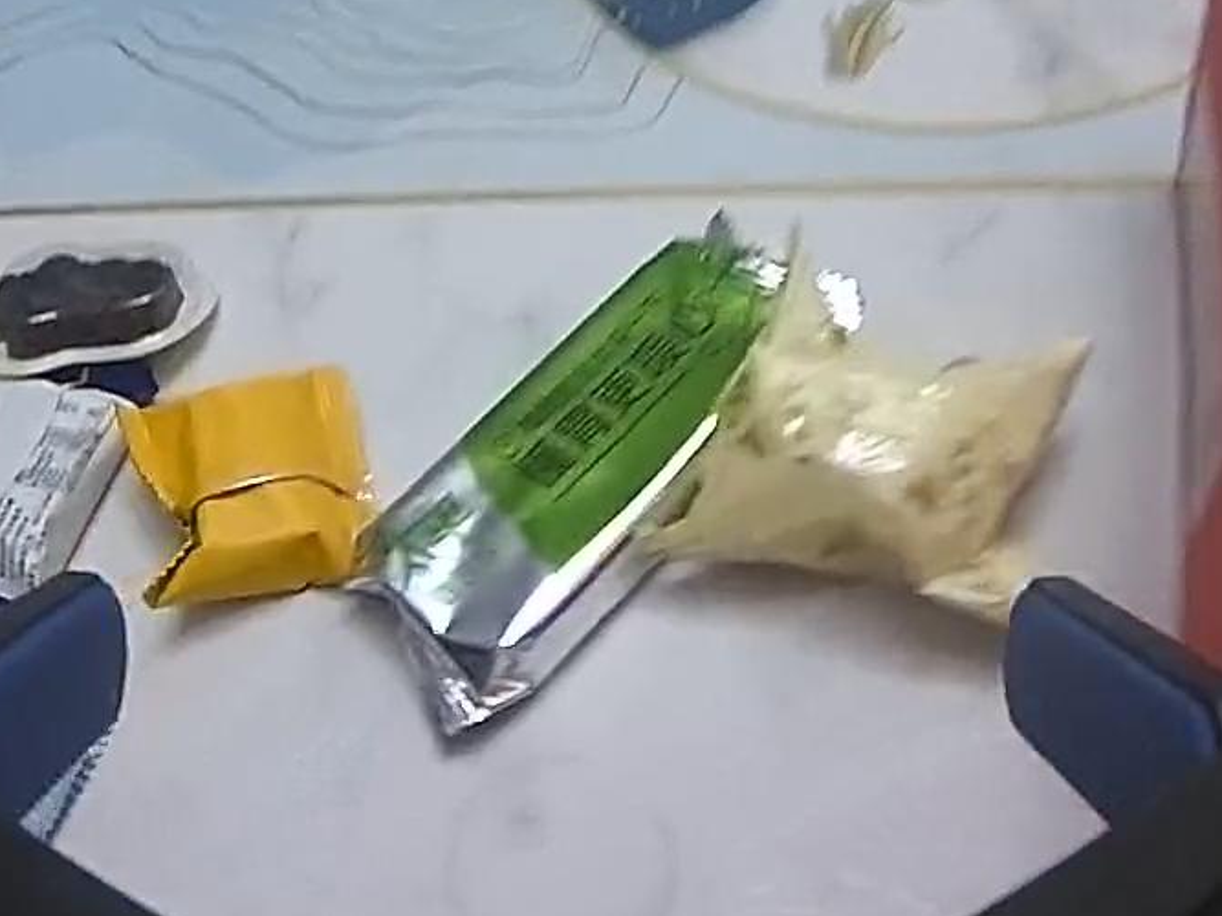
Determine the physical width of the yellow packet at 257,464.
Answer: around 46 millimetres
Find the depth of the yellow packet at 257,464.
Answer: around 289 millimetres
